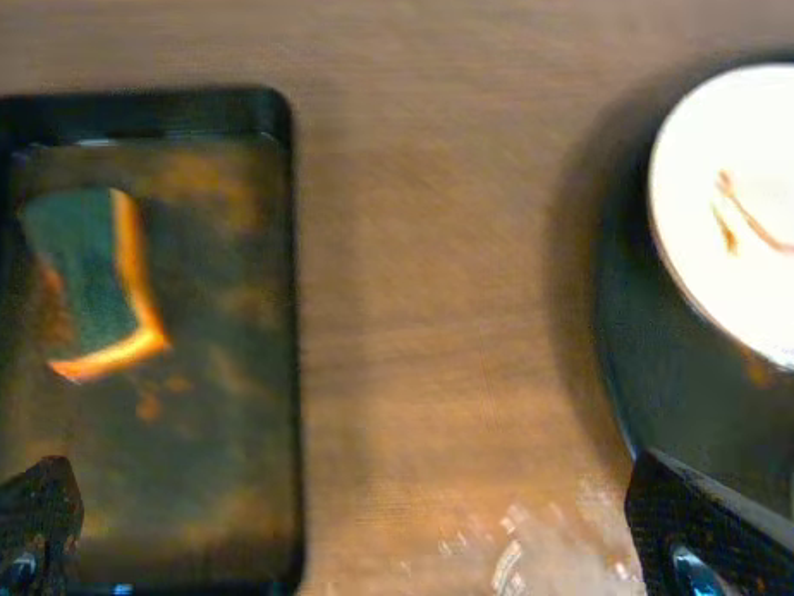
Scanning the camera image from right to left, does the sponge near [90, 287] show up later than the gripper?
Answer:
Yes.
For a narrow frame that holds only half the photo, left or right, which half should go in so the sponge near [90, 287] is included?
Answer:
Left.
